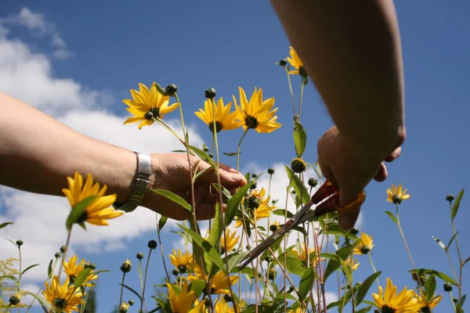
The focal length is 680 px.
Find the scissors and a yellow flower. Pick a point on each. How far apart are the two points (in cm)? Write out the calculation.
Scissors: pixel (305, 214), depth ≈ 88.9 cm
Yellow flower: pixel (95, 206), depth ≈ 66.9 cm
Offset across the image ≈ 23.0 cm
Depth offset = 88.9 − 66.9 = 22.0 cm
Straight-line distance = √(offset across the image² + depth offset²) = √(23.0² + 22.0²) = 31.8 cm
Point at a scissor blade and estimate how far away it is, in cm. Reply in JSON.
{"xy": [275, 236], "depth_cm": 83.2}
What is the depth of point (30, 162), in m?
0.96
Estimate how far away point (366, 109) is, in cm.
68.9
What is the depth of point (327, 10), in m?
0.64
